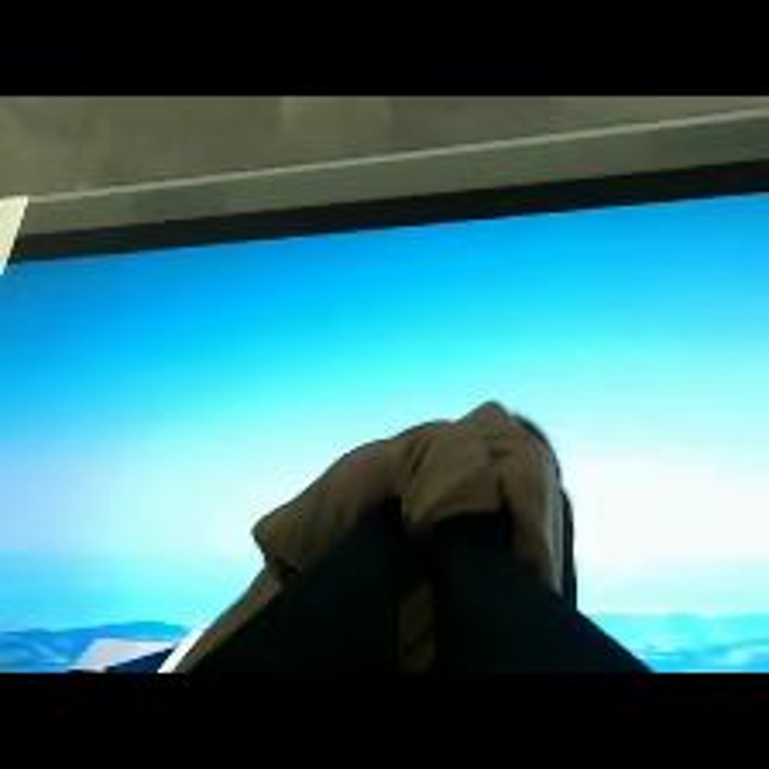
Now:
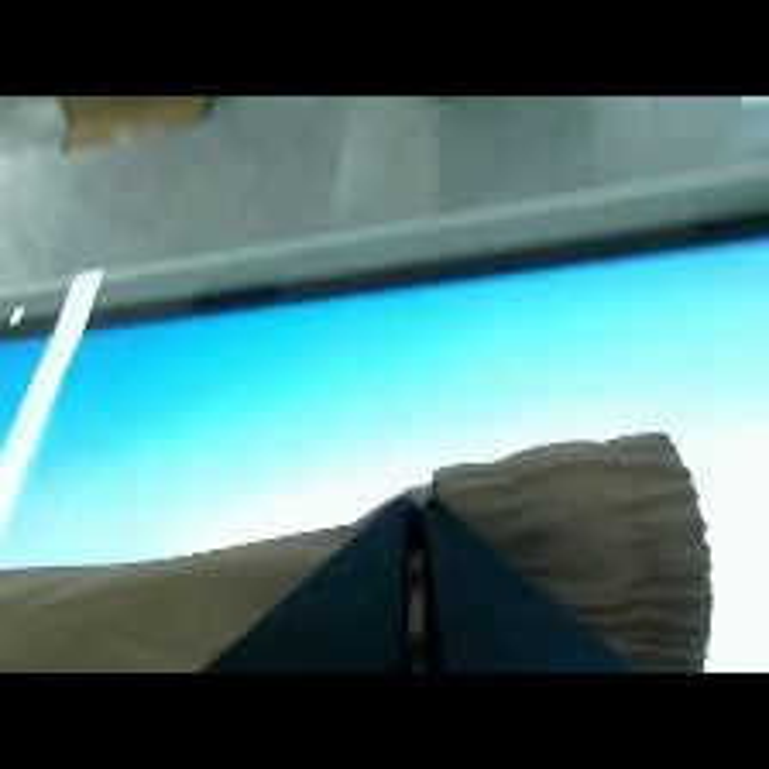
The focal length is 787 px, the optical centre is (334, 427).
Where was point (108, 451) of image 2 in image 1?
[20, 409]
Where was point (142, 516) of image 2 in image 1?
[58, 486]
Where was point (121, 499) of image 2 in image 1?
[35, 465]
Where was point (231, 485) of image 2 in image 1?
[158, 453]
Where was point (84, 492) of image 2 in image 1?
out of view
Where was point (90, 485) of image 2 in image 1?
[0, 448]
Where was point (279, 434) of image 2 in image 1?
[213, 396]
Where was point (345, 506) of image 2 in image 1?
[283, 480]
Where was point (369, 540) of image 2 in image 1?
on the gripper
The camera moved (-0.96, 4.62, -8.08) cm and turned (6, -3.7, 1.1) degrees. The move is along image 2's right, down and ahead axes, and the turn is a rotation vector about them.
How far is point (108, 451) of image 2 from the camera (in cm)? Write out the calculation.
Same point in image 1: (20, 409)
Lens distortion: small
With the camera's turn undone = (20, 409) rotated by (-6, 3.7, -1.1) degrees = (77, 496)
Parallax in y = 496 - 451 = 45 px
Pixels from centre = 496 - 427 = 69 px
Depth = (focal length × move down - pixels from centre × move ahead) / parallax = (787 × 4.62 - 69 × (-8.08)) / 45 = (3635.94 - (-557.52)) / 45 = 4193.46 / 45 = 93.2 cm
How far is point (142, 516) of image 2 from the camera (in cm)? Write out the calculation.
Same point in image 1: (58, 486)
Lens distortion: small
With the camera's turn undone = (58, 486) rotated by (-6, 3.7, -1.1) degrees = (113, 573)
Parallax in y = 573 - 516 = 57 px
Pixels from centre = 573 - 427 = 146 px
Depth = (focal length × move down - pixels from centre × move ahead) / parallax = (787 × 4.62 - 146 × (-8.08)) / 57 = (3635.94 - (-1179.68)) / 57 = 4815.62 / 57 = 84.5 cm
